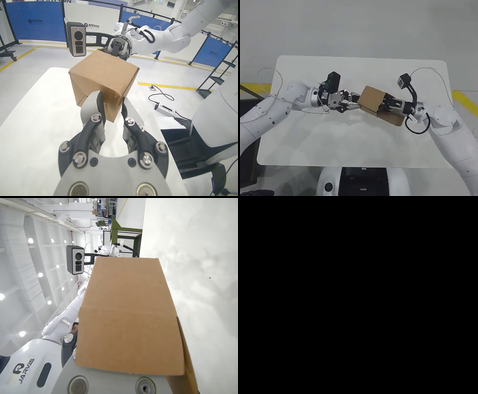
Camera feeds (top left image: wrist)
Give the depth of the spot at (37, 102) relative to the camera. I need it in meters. Around 0.363 m.
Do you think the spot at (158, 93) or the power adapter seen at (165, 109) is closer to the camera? Should be the power adapter seen at (165, 109).
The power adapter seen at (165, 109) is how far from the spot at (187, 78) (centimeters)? Somewhere around 170.4 cm.
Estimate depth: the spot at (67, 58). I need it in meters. It's 2.035 m away.
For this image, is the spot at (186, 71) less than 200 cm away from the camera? No.
